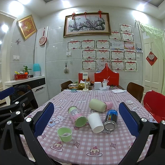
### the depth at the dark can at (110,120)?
It's 31.5 cm away.

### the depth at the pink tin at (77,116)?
It's 35.8 cm away.

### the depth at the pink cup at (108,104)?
It's 51.4 cm away.

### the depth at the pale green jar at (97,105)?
It's 49.7 cm away.

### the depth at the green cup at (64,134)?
It's 30.1 cm away.

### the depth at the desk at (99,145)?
It's 23.7 cm away.

